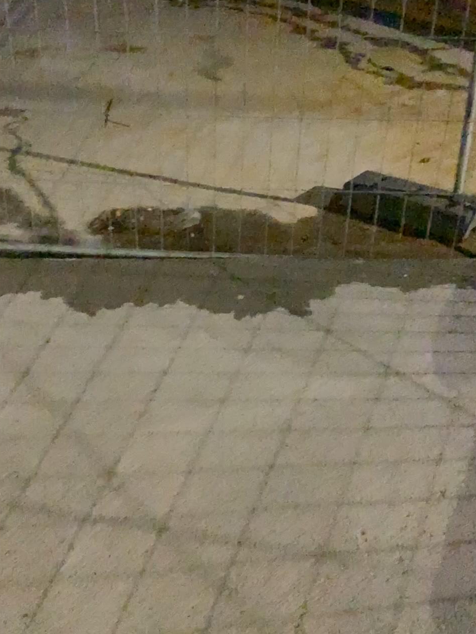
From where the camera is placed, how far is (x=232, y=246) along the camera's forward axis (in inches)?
131

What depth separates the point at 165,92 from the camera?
9.69 feet

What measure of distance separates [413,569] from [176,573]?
0.53 m

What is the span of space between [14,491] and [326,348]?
3.55ft

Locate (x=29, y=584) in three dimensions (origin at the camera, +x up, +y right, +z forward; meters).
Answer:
(-0.60, -0.46, 1.78)

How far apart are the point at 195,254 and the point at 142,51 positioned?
0.82 m

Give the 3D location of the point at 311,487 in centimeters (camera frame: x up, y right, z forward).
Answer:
(-43, 19, 204)

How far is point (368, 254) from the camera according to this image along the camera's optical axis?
3235mm

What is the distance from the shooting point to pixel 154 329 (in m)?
2.72

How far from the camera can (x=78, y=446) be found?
7.20 ft

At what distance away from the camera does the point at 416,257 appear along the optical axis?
10.5 feet

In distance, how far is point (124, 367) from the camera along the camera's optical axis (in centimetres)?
252

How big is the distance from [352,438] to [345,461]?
98 millimetres

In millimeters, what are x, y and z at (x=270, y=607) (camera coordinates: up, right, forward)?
(-616, 68, 1712)

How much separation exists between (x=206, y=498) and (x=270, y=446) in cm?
26

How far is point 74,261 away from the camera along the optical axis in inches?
126

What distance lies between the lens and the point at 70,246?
130 inches
